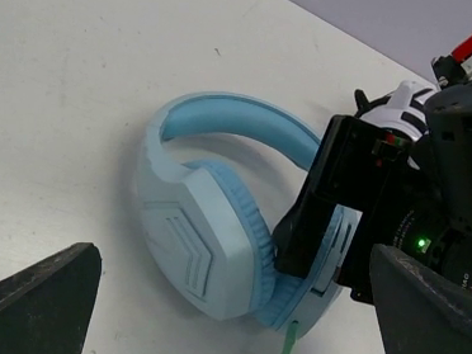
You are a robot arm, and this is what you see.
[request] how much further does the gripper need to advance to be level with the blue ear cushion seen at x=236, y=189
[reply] Approximately 5 in
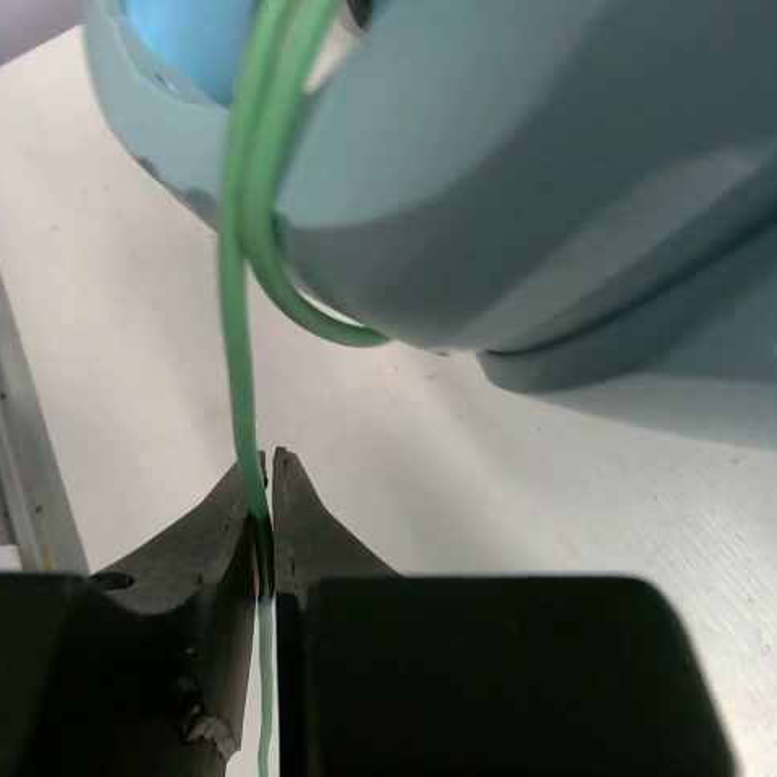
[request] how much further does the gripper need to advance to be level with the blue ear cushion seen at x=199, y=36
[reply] Approximately 2 in
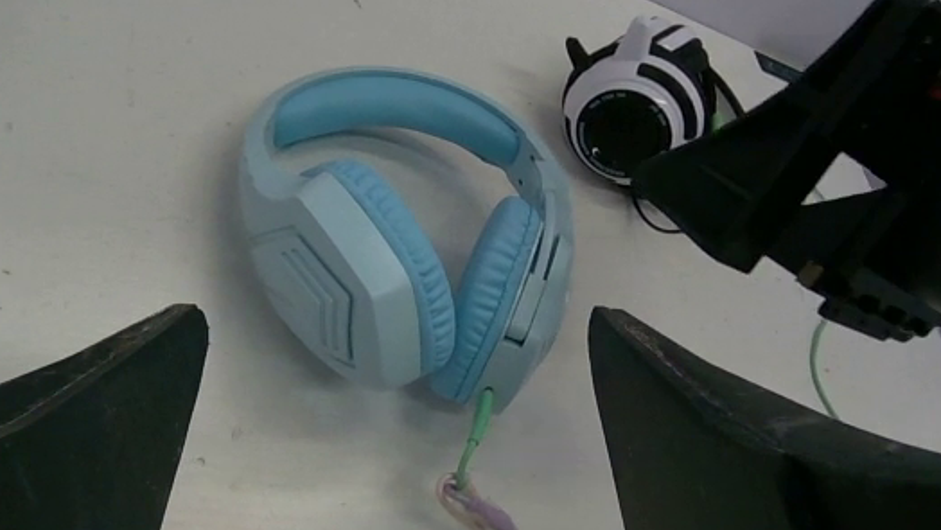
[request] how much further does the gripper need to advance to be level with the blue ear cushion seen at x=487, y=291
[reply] Approximately 4 in
